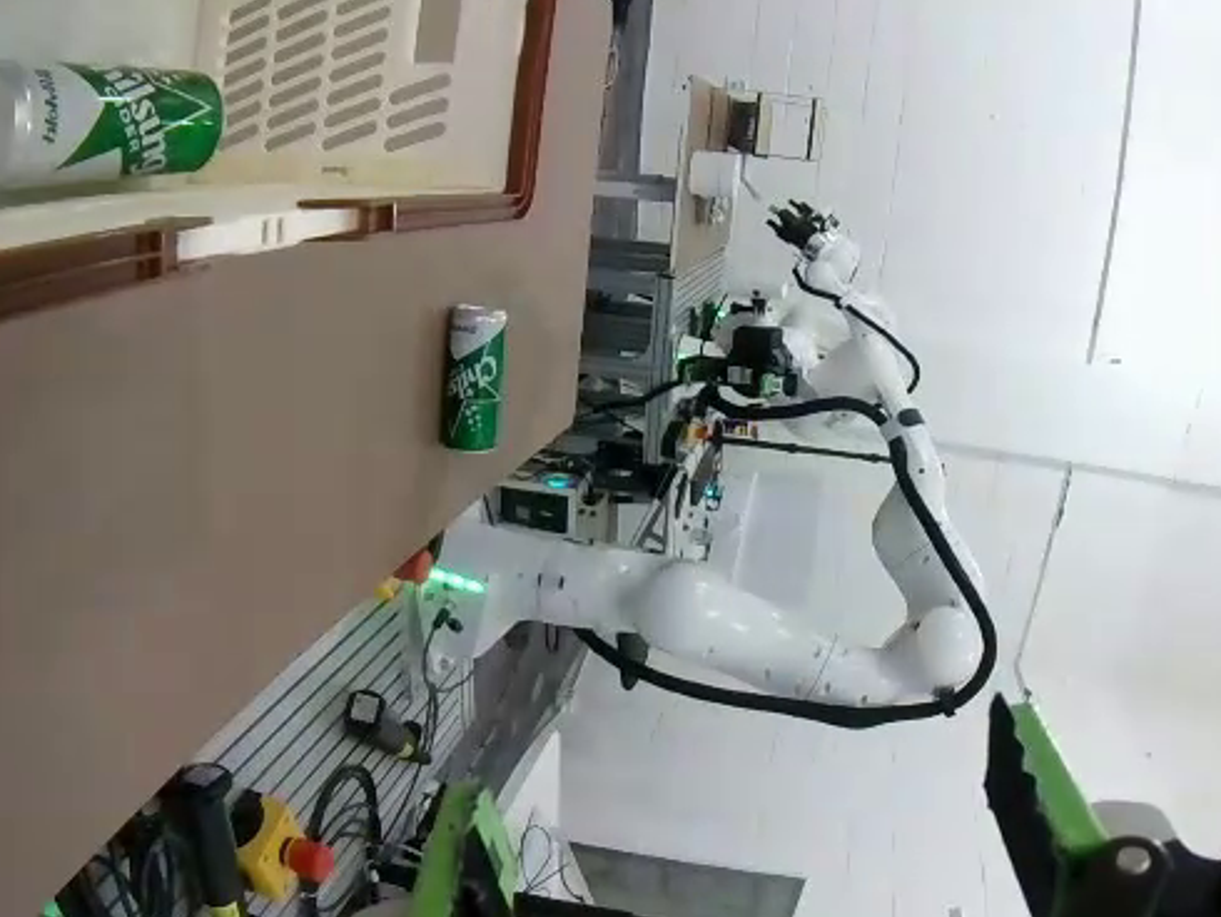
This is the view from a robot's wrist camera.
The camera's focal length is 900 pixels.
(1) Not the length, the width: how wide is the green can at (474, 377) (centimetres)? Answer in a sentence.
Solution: The real-world width of the green can at (474, 377) is close to 5.6 cm.
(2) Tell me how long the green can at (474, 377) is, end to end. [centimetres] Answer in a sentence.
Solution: The longest measurement of the green can at (474, 377) is around 13.2 cm.
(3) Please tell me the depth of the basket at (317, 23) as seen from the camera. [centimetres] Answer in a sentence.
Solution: The camera is separated from the basket at (317, 23) by 37.3 cm.
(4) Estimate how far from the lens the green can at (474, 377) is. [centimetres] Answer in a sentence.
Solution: The green can at (474, 377) is at a depth of 80.1 cm.
